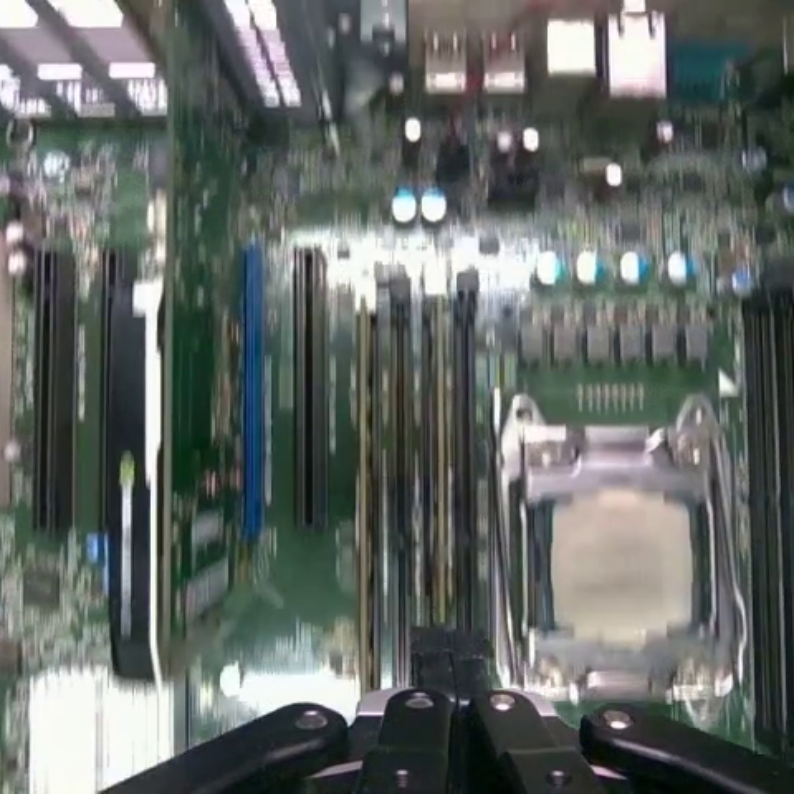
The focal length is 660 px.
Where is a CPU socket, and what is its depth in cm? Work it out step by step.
Position in the image: (616, 594)
Edge pixels: (492, 546), (733, 550)
Size in the image = sqrt((733 - 492)^2 + (550 - 546)^2) = 241 px
True size ≈ 7.5 cm
Distance = focal length * true size / size in the image = 660 * 7.5 / 241 = 20.5 cm
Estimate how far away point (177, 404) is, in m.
0.14
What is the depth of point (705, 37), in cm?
19.8
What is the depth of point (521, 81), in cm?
19.9
